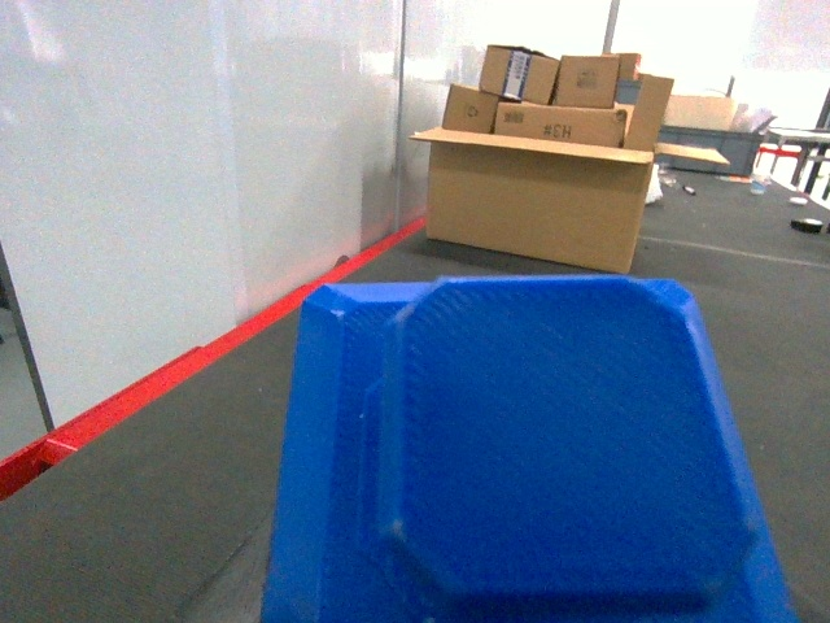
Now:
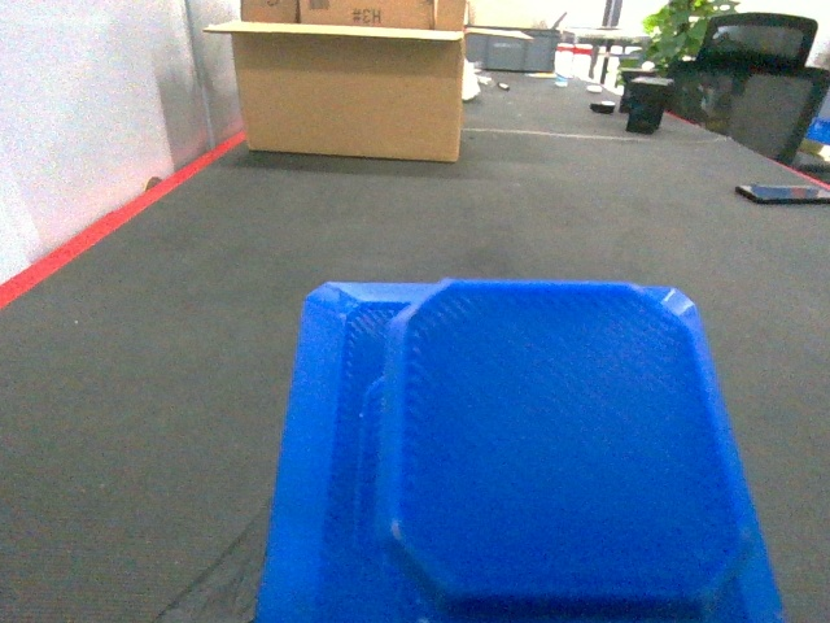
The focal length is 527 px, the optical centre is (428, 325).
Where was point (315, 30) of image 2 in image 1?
[506, 143]
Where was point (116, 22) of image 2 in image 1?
[342, 131]
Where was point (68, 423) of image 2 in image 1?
[234, 486]
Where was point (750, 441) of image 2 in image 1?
out of view
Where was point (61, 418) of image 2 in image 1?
[230, 480]
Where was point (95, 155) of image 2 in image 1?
[303, 237]
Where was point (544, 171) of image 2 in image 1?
[722, 296]
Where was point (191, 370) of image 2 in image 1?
hidden
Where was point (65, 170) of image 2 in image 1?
[278, 249]
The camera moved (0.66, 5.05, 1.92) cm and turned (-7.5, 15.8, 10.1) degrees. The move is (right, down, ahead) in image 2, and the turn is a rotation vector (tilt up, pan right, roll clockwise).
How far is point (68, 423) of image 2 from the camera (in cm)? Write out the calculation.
Match in image 1: (234, 486)
Lens distortion: small
With the camera's turn undone = (234, 486) rotated by (7.5, -15.8, -10.1) degrees = (89, 479)
Shift in y = 479 - 423 = 56 px
Pixels from centre = 479 - 325 = 154 px
Depth = (focal length × move down - pixels from centre × move ahead) / shift = (527 × 5.05 - 154 × 1.92) / 56 = (2661.35 - 295.68) / 56 = 2365.67 / 56 = 42.2 cm
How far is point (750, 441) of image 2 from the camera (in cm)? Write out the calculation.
Match in image 1: out of view, so can't triangulate
Depth by eye ≈ 42.7 cm
